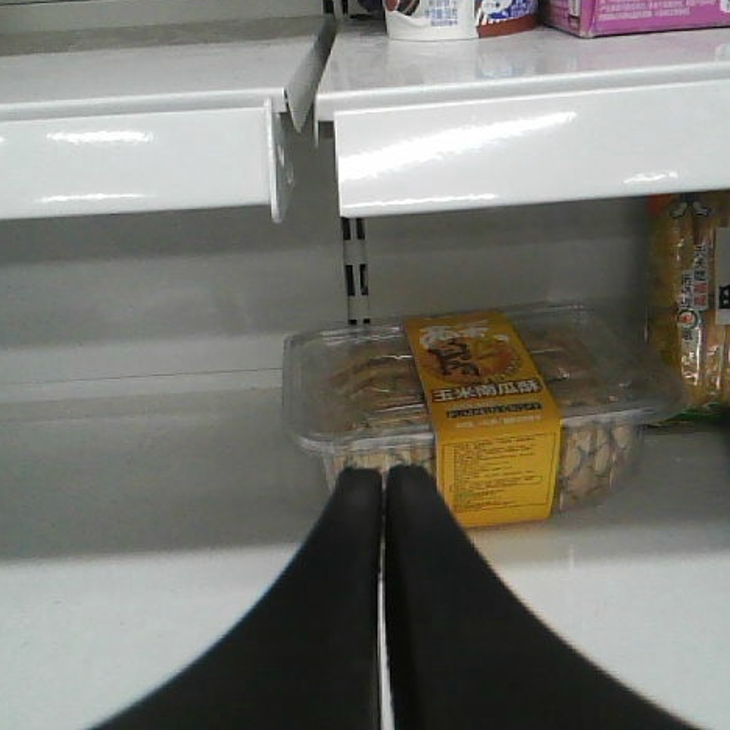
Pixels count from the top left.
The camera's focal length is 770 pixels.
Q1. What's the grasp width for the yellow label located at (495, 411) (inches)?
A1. 2.8

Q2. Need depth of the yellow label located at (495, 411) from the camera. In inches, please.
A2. 17.3

